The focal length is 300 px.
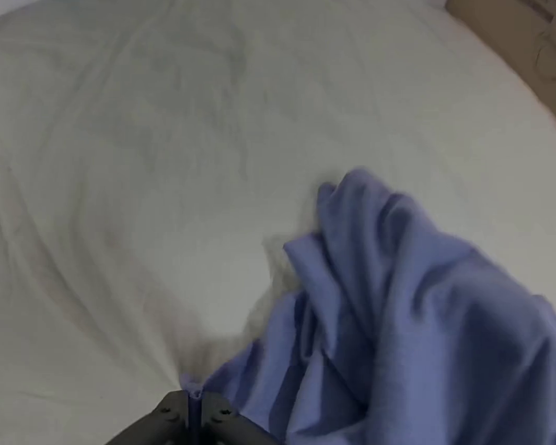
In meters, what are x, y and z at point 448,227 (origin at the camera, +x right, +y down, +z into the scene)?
(0.133, 0.000, 0.212)

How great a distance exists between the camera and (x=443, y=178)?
24.1 centimetres

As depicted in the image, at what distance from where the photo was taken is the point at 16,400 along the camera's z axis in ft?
0.31

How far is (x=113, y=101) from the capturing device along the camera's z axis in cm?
22.7

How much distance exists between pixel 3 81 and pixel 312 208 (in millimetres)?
415

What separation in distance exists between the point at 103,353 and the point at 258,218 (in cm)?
11.9

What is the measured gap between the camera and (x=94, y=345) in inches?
4.83

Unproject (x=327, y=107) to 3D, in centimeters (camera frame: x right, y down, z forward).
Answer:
(4.8, -10.3, 25.9)

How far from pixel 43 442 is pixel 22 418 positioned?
0.02m

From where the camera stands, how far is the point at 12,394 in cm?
9.4

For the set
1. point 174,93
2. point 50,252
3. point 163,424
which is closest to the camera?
point 163,424

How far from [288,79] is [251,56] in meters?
0.06

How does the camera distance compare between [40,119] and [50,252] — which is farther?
[40,119]

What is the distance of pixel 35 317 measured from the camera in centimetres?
12.1

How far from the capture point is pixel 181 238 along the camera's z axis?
16.5 cm

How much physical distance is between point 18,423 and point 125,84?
290 mm

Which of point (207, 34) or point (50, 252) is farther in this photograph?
point (207, 34)

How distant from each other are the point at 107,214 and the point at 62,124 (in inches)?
4.82

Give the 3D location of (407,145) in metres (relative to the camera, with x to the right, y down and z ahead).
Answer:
(0.118, -0.070, 0.253)

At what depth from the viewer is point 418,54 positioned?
1.314 ft

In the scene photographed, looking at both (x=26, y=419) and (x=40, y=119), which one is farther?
(x=40, y=119)

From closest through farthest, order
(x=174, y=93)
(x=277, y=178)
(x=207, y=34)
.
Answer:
(x=277, y=178)
(x=174, y=93)
(x=207, y=34)

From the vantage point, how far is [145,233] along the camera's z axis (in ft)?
0.53
